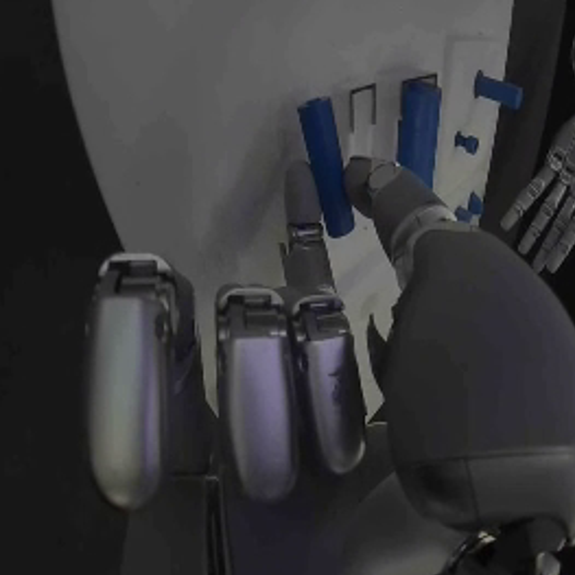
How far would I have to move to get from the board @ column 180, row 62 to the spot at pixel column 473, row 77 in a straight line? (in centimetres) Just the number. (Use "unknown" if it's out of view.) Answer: 25.0
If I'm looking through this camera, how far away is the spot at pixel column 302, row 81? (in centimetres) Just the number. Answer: 13.1
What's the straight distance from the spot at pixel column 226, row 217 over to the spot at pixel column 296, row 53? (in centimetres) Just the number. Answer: 7.1
